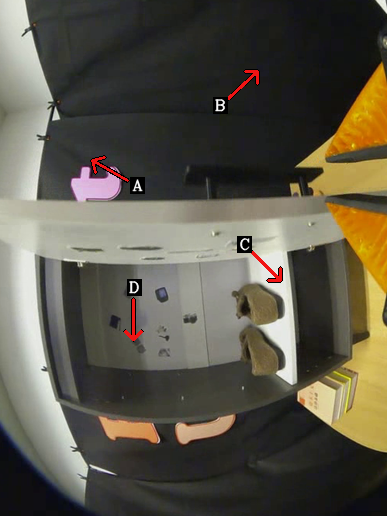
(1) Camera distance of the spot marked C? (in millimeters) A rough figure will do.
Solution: 524 millimetres
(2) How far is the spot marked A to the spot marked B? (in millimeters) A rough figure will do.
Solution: 825 millimetres
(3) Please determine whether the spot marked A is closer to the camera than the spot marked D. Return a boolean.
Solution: false
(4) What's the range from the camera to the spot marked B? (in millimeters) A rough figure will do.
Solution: 737 millimetres
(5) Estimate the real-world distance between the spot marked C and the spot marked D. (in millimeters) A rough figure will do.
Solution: 520 millimetres
